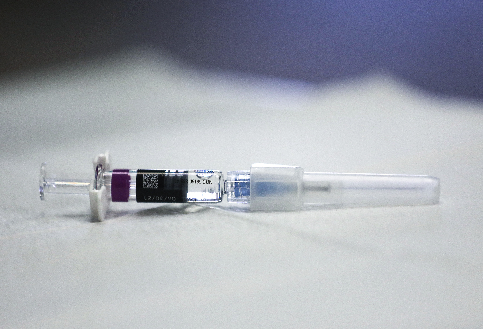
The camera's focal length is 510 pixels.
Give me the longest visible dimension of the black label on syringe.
About 13 mm.
